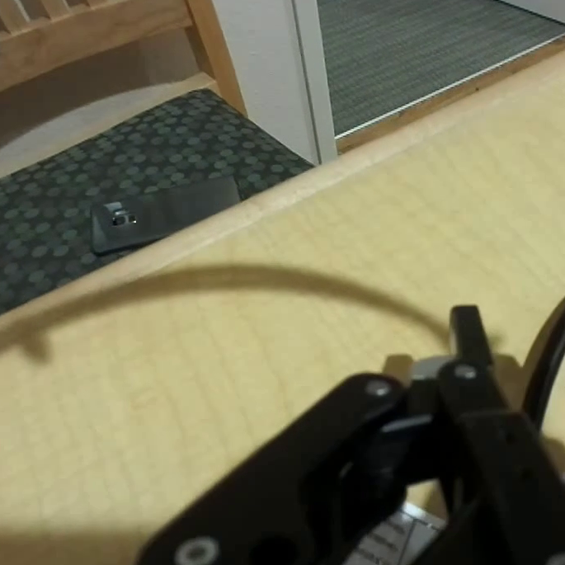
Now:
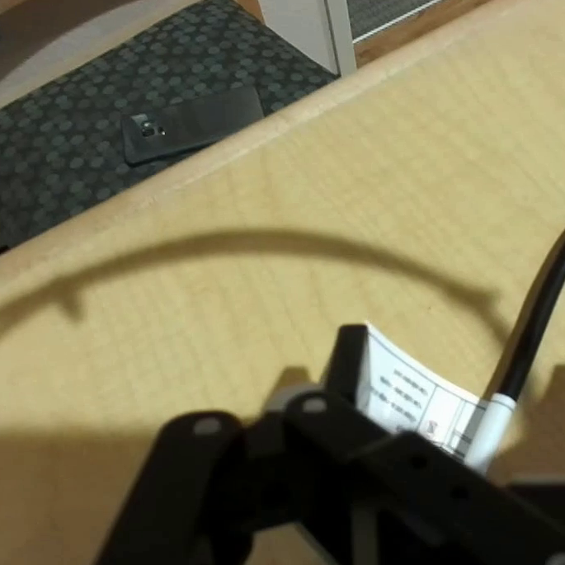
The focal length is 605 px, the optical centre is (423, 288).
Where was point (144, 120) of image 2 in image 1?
[117, 209]
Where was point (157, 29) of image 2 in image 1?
[138, 120]
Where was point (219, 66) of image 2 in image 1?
[198, 156]
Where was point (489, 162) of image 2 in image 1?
[484, 254]
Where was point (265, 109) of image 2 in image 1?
[242, 198]
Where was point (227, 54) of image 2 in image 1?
[207, 145]
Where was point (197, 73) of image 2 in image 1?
[175, 163]
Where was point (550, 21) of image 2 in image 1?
[543, 110]
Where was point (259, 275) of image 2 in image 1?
[218, 383]
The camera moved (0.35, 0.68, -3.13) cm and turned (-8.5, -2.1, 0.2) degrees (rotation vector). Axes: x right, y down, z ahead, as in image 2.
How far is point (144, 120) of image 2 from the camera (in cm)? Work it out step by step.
Match in image 1: (117, 209)
Lens distortion: small
Corrected for the turn = (117, 209) rotated by (8.5, 2.1, -0.2) degrees = (135, 119)
Parallax in x = 135 − 144 = -9 px, too small to triangulate
Estimated depth ≈ 64.6 cm
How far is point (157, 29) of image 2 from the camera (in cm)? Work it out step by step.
Match in image 1: (138, 120)
Lens distortion: small
Corrected for the turn = (138, 120) rotated by (8.5, 2.1, -0.2) degrees = (149, 23)
Parallax in x = 149 − 157 = -8 px, too small to triangulate
Estimated depth ≈ 72.7 cm
